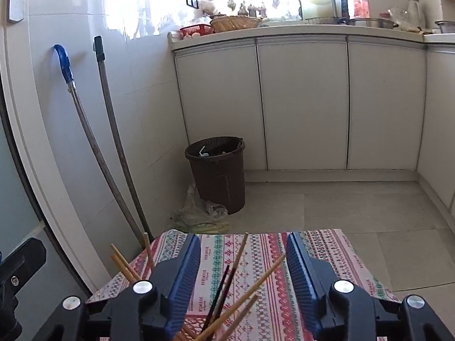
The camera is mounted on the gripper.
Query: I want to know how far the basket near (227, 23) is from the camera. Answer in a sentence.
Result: Relative to the camera, the basket near (227, 23) sits at a depth of 39.6 inches.
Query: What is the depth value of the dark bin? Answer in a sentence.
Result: The depth at the dark bin is 38.2 inches.
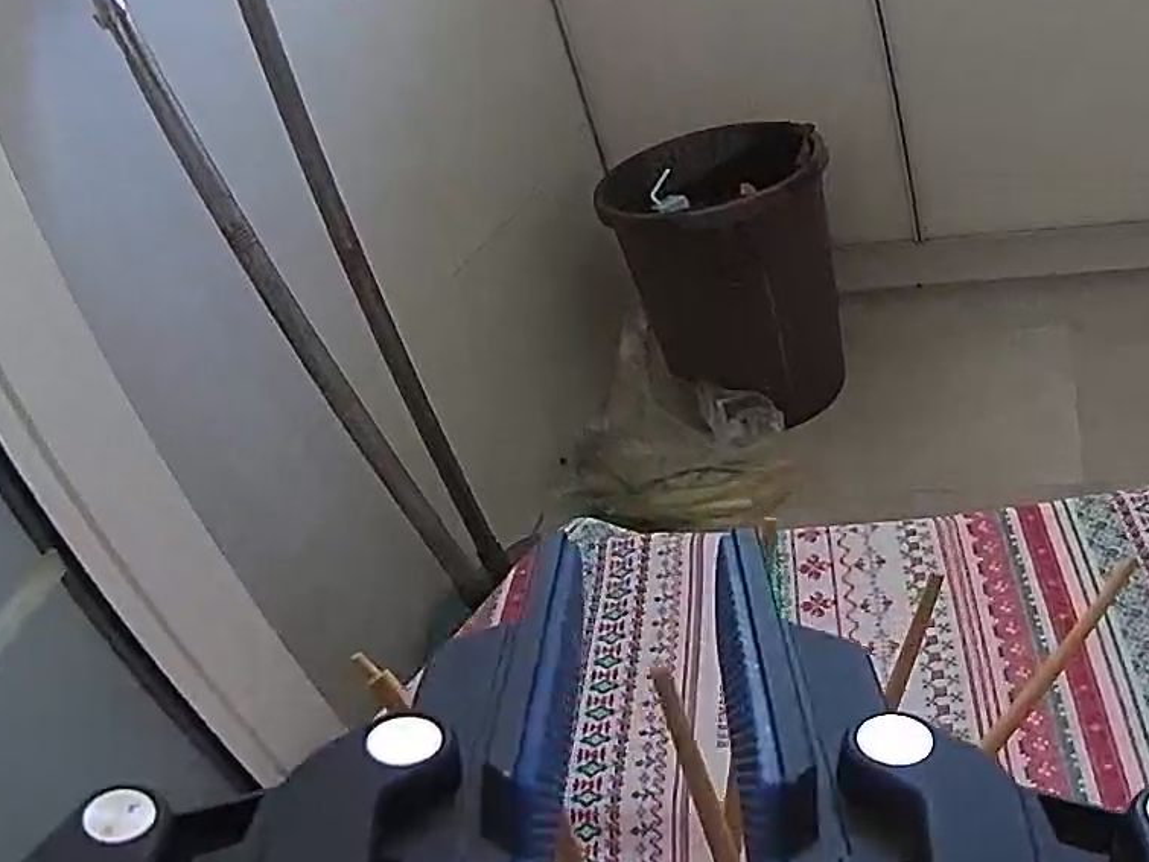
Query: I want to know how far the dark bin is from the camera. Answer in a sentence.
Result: Relative to the camera, the dark bin sits at a depth of 36.7 inches.
